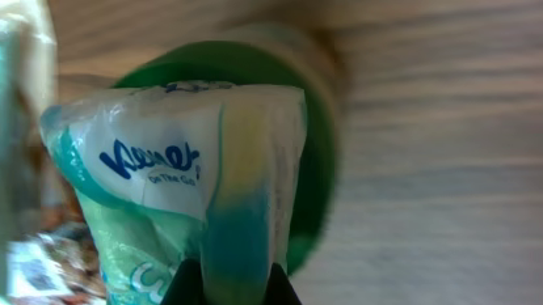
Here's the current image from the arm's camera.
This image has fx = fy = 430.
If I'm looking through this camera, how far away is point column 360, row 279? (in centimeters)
20.7cm
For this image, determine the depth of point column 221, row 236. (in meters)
0.074m
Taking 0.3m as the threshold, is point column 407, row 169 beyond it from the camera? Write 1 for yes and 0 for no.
0
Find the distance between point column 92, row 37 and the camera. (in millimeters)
189mm
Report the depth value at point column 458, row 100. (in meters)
0.167m
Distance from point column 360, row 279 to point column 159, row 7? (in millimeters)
155mm
